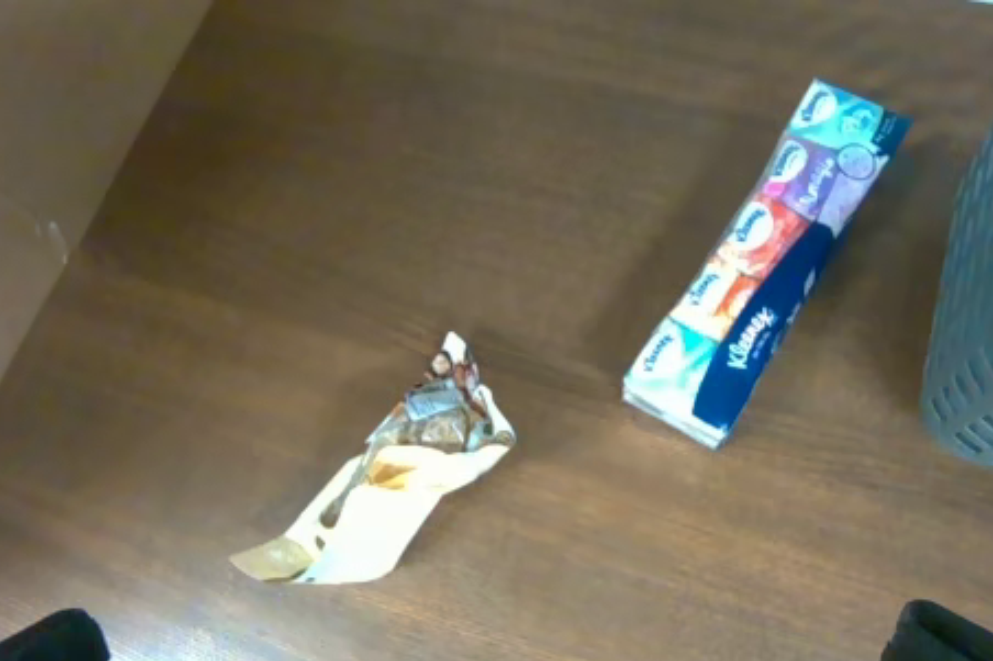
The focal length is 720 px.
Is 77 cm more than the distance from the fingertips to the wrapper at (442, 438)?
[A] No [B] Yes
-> B
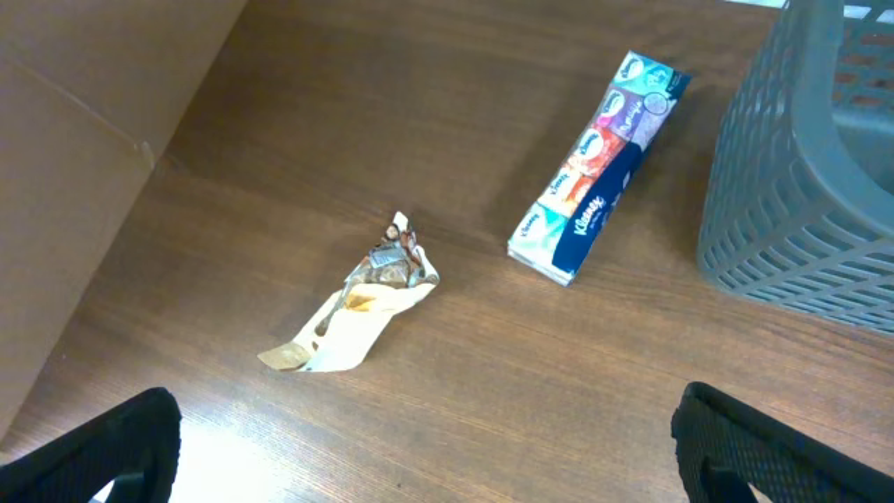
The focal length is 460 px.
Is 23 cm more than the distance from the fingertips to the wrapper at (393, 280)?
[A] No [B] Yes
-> A
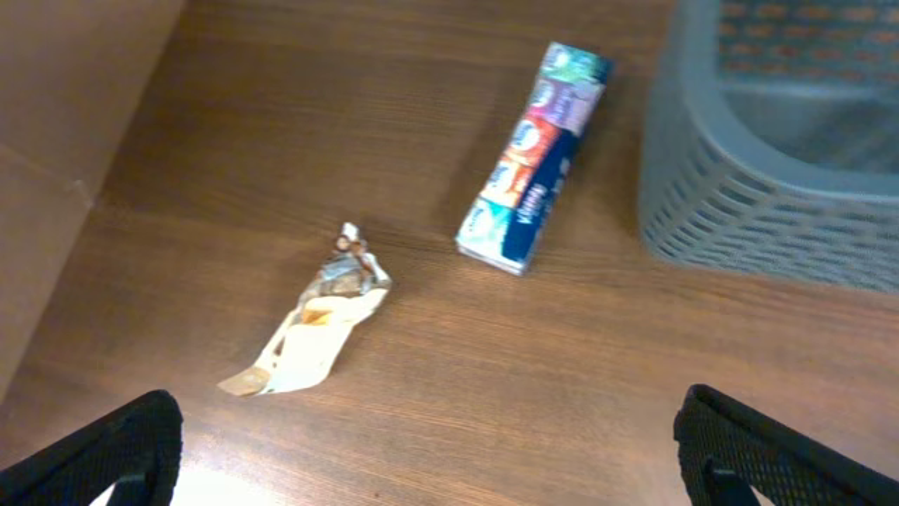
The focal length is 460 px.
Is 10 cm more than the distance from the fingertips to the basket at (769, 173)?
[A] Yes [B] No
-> B
